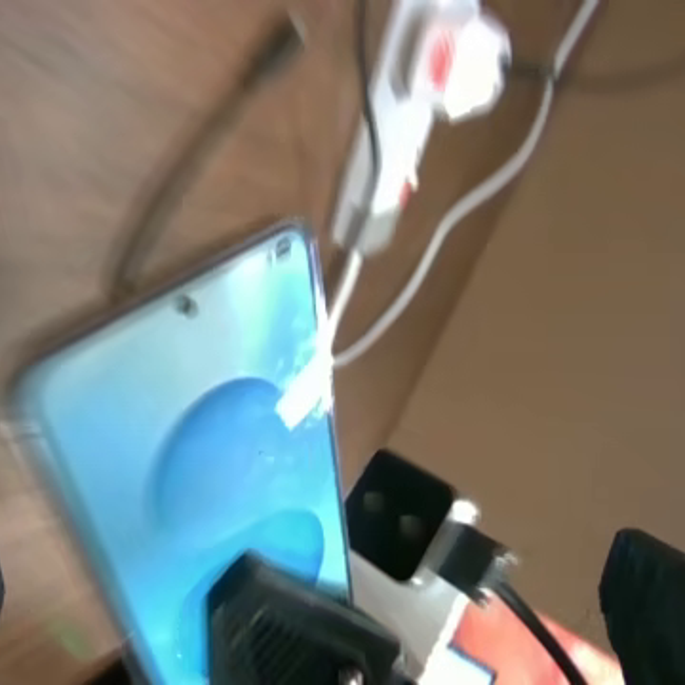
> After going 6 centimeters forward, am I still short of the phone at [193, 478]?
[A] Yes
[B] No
B
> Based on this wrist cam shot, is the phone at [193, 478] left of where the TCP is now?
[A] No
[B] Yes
B
